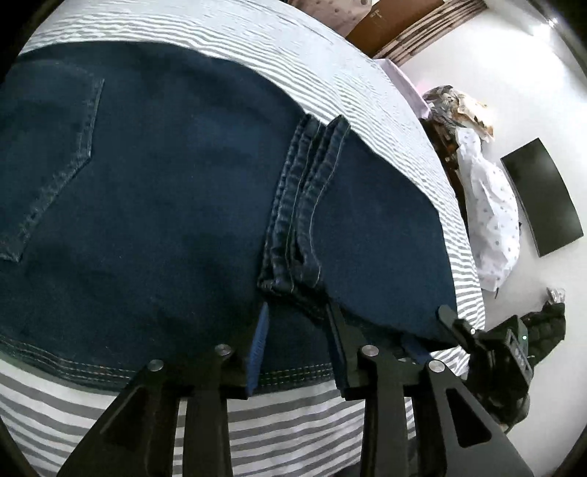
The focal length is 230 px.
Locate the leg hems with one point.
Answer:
(305, 206)

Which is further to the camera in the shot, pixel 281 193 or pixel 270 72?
pixel 270 72

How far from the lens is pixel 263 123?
0.531 ft

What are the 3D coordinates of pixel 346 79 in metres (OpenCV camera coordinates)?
(0.136, -0.413, 0.434)

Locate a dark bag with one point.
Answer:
[547, 327]

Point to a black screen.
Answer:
[543, 198]

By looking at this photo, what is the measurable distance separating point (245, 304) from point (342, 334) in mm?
61

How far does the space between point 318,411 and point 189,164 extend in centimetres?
20.6

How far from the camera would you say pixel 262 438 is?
0.386ft

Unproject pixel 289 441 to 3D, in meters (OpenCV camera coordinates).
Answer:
(-0.001, 0.151, 0.127)

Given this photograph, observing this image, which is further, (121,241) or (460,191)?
(460,191)

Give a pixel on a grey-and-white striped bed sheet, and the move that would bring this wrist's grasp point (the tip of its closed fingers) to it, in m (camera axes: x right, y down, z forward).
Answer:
(294, 422), offset (0.003, 0.099, 0.004)

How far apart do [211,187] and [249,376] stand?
0.106 meters

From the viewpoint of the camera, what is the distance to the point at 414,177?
0.433 meters

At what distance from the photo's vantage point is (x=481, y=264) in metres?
1.107

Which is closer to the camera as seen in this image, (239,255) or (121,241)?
(121,241)

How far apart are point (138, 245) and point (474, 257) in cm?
169.2

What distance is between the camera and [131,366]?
78 mm

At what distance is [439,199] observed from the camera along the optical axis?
0.524 meters

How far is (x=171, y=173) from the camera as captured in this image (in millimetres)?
116

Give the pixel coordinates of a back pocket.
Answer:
(48, 147)

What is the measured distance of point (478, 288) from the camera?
60.7 cm
